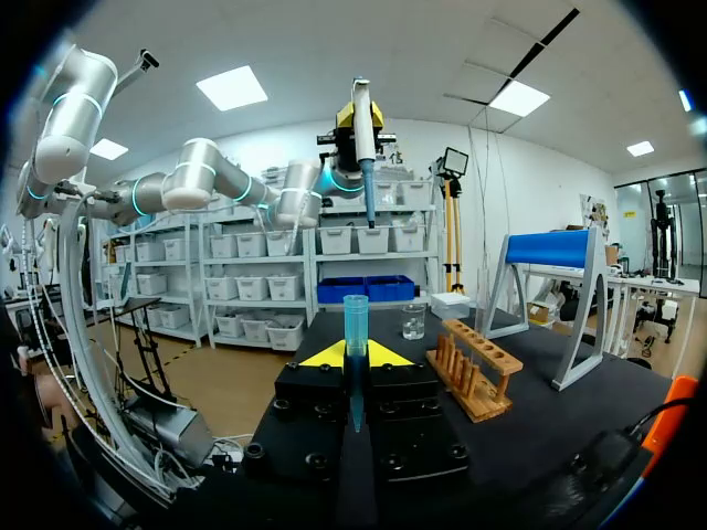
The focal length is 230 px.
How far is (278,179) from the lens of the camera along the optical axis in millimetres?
2000

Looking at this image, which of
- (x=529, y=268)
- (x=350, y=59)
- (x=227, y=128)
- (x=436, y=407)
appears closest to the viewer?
(x=436, y=407)

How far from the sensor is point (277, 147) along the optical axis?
2529 millimetres

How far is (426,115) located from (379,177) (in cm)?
105.8

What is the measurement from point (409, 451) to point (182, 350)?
278.4cm

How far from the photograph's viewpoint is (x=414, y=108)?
2.29 meters

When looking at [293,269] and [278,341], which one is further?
[293,269]

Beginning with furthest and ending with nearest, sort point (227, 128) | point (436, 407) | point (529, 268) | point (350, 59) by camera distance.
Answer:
point (227, 128)
point (529, 268)
point (350, 59)
point (436, 407)

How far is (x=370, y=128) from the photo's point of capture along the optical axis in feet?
0.88

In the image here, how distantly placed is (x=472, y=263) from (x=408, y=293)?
1155 mm

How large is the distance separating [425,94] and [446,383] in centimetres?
263.4

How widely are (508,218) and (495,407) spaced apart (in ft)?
10.11

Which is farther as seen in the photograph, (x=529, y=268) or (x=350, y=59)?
(x=529, y=268)

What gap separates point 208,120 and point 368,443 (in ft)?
10.66

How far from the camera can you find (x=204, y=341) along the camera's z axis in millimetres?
2176

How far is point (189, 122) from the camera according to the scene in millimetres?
1942

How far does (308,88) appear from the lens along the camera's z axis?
6.175 feet

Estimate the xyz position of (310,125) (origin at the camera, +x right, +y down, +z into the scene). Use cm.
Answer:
(-59.2, -165.8, 253.1)

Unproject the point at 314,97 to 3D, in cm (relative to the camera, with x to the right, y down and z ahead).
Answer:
(-47.5, -172.7, 204.6)

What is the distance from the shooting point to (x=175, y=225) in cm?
203.9

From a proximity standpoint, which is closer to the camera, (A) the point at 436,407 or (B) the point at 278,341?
(A) the point at 436,407

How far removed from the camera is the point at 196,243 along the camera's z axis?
7.479 feet

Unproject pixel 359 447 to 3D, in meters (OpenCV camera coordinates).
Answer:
(0.001, 0.240, 0.223)
